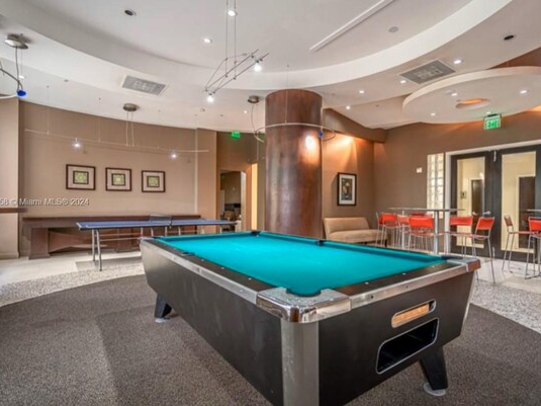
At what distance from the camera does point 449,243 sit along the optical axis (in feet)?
22.6

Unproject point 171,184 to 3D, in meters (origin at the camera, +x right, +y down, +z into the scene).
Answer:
(-2.69, -0.50, 8.34)

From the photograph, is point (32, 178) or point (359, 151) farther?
point (359, 151)

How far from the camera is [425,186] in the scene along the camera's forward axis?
24.8 feet

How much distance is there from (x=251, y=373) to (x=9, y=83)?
6.73 metres

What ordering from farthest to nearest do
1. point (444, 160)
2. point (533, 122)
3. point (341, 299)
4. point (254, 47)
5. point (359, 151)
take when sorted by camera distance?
point (359, 151)
point (444, 160)
point (533, 122)
point (254, 47)
point (341, 299)

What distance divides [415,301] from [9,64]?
6.27 meters

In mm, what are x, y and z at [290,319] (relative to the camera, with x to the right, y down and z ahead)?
(64, 356, 909)

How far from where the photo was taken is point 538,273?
15.1 ft

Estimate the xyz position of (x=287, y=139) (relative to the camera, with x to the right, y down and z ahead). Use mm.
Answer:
(319, -1132, 5283)

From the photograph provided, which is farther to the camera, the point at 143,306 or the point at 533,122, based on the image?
the point at 533,122

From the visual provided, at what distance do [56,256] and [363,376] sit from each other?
724 cm

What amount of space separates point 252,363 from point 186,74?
16.6 ft

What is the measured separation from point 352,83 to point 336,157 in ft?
10.1

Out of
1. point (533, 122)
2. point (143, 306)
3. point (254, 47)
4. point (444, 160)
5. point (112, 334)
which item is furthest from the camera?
point (444, 160)

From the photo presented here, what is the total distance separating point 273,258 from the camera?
77.3 inches

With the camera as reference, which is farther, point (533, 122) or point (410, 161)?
point (410, 161)

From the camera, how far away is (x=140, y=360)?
7.30 feet

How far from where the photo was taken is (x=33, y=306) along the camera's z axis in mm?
3465

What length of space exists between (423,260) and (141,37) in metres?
4.66

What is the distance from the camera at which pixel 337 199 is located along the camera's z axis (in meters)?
7.95

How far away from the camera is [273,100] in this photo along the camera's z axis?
5428 mm

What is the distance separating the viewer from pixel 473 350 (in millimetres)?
2224
